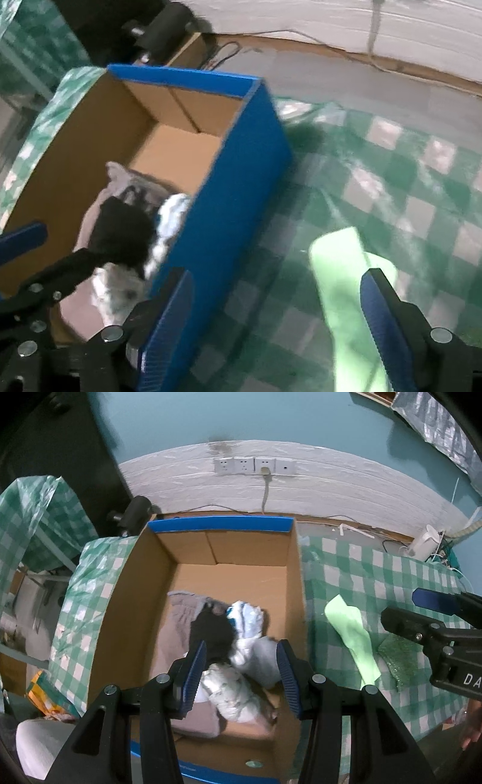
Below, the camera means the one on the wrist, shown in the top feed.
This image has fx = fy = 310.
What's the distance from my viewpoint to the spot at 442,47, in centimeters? 59.8 centimeters.
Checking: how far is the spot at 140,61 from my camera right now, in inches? 34.6 inches.
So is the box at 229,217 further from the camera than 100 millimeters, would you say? Yes.
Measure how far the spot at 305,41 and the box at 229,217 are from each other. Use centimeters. 80.8 centimeters.
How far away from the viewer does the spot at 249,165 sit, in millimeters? 238 millimeters.
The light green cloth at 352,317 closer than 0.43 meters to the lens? Yes.
